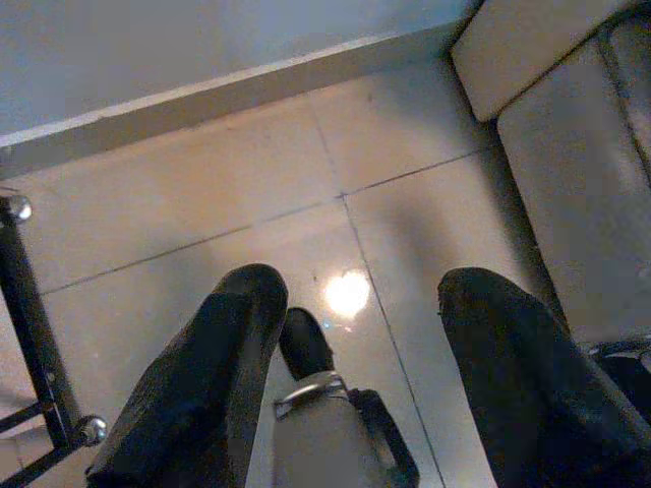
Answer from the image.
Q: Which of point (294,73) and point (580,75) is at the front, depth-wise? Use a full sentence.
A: In the depth comparison of point (294,73) and point (580,75), the closer one is point (580,75).
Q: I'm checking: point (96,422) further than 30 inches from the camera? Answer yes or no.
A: No.
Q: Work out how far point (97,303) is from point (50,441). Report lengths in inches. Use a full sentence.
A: The Euclidean distance from point (97,303) to point (50,441) measures 7.5 inches.
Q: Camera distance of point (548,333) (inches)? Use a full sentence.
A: The z-distance from the camera to point (548,333) is 2.7 inches.
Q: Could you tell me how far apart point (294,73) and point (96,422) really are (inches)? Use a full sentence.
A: Measured point to point, point (294,73) and point (96,422) are 22.5 inches apart.
